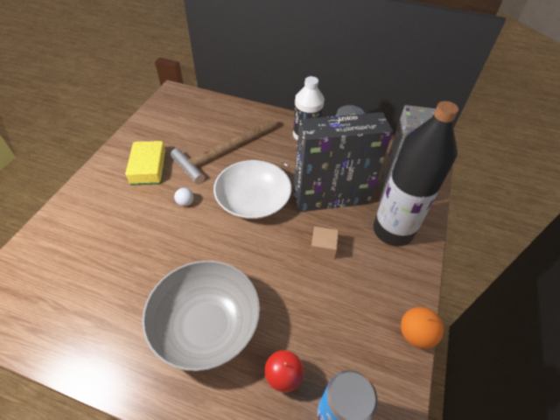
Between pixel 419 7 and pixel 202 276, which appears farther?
pixel 419 7

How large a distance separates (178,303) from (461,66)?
2.975ft

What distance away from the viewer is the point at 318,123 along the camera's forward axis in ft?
2.287

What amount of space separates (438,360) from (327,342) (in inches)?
44.36

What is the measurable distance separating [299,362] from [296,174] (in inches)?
14.89

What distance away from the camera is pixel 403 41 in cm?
99.5

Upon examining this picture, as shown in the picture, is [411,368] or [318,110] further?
[318,110]

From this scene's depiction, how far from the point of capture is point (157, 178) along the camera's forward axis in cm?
85.5

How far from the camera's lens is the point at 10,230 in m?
1.889

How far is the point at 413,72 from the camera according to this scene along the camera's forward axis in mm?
1046

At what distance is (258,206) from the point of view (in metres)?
0.835

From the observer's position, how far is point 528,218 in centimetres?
203.0

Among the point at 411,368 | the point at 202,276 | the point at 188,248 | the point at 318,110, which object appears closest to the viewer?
the point at 411,368

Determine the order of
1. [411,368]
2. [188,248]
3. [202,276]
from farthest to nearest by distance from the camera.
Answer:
[188,248] → [202,276] → [411,368]

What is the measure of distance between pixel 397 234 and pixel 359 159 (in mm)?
166

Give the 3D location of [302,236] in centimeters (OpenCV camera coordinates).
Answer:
(4.7, 5.6, 79.2)

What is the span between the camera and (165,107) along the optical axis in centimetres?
105.3

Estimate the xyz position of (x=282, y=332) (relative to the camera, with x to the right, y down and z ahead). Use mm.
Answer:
(4, 213, 663)

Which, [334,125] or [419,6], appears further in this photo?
[419,6]

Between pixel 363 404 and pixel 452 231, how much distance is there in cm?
168.0

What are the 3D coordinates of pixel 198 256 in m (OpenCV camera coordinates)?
(-0.163, 0.093, 0.754)

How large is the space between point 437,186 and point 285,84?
0.719 metres

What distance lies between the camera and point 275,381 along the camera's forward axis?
0.569 m
